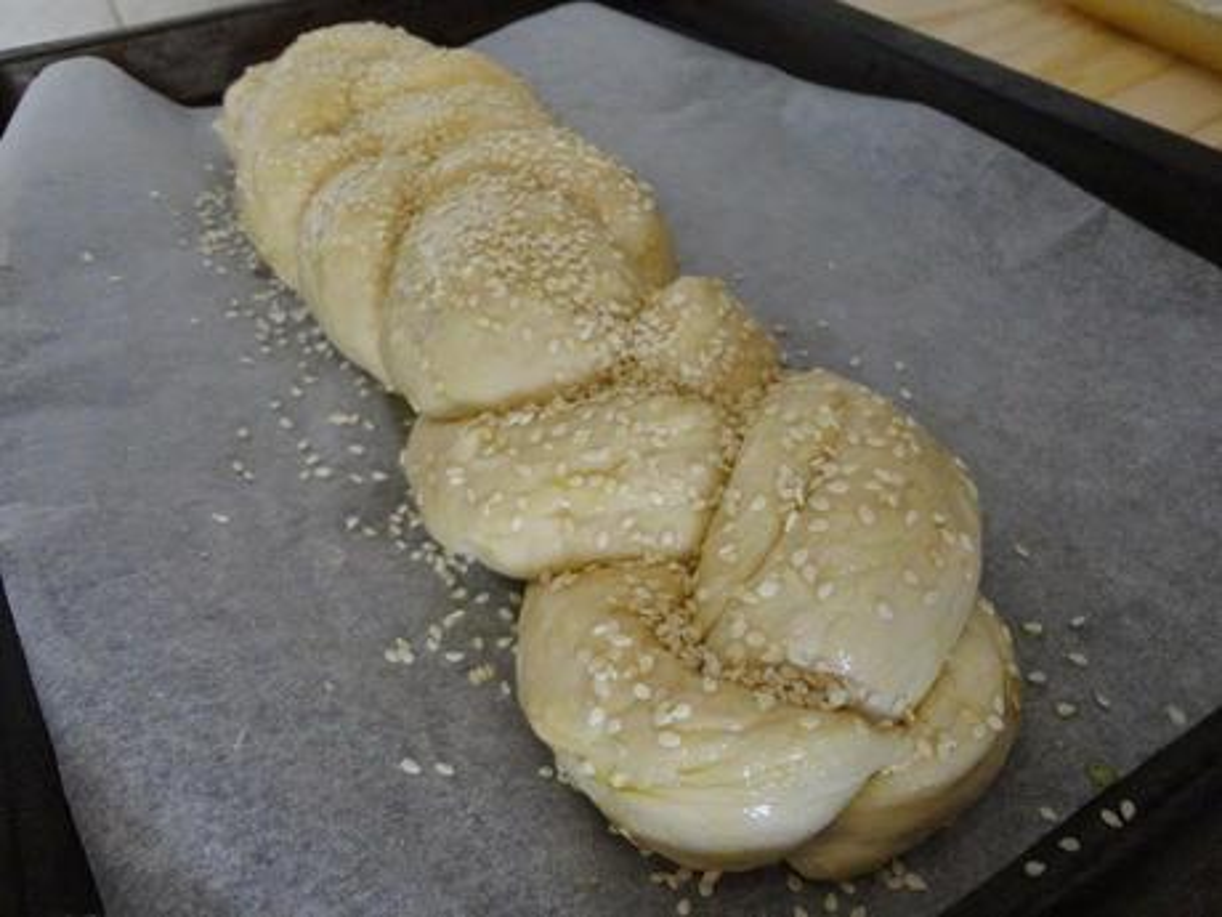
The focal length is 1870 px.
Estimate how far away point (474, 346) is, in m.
0.488
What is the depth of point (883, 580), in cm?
41.2
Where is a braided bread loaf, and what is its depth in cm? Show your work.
Position in the image: (636, 471)
Edges: (293, 49), (931, 822)
Span in the image = sqrt((931 - 293)^2 + (822 - 49)^2) = 1002 px
Real span ≈ 24.0 cm
Depth = focal length * real span / span in the image = 1870 * 24.0 / 1002 = 44.8 cm
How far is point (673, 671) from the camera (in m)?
0.410
